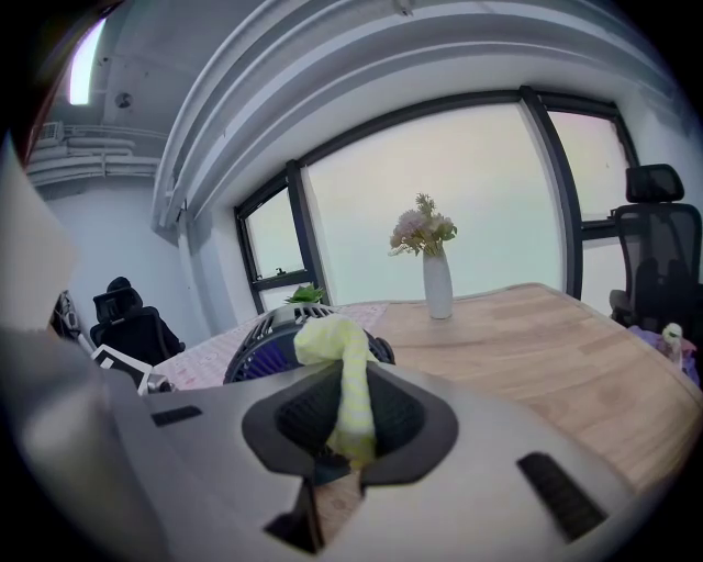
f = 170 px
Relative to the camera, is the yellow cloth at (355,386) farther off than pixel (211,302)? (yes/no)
No.
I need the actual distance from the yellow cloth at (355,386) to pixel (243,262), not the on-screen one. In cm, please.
192.0 centimetres.
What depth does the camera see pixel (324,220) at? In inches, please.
46.7 inches.
